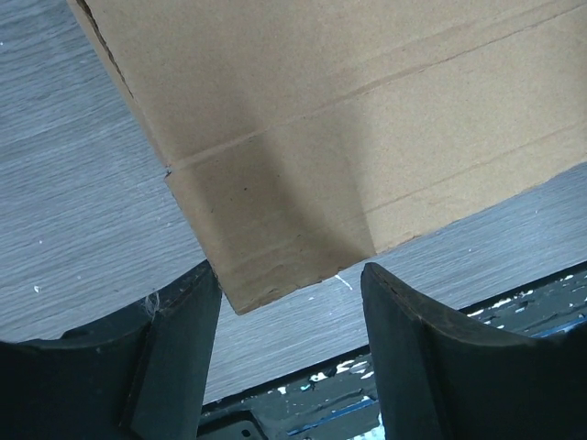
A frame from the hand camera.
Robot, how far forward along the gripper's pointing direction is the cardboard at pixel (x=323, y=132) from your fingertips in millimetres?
12

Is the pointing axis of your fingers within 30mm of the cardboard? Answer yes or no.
No

